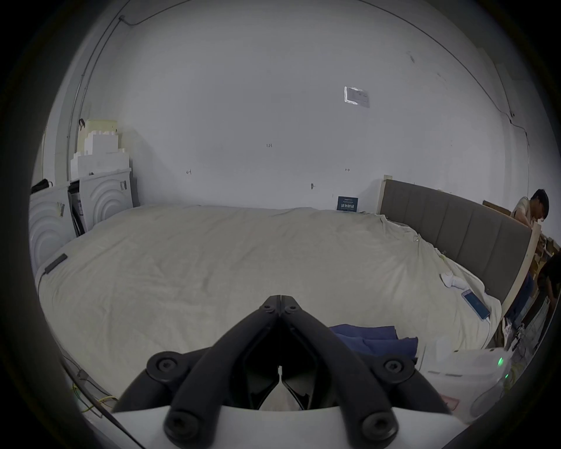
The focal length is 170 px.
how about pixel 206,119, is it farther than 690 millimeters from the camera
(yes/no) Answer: yes
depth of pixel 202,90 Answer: 921 millimeters
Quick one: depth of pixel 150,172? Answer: 1124 millimeters
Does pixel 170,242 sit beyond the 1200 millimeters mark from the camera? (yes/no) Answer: no
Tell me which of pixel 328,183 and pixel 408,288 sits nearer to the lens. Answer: pixel 408,288
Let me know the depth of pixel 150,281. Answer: 357 millimeters
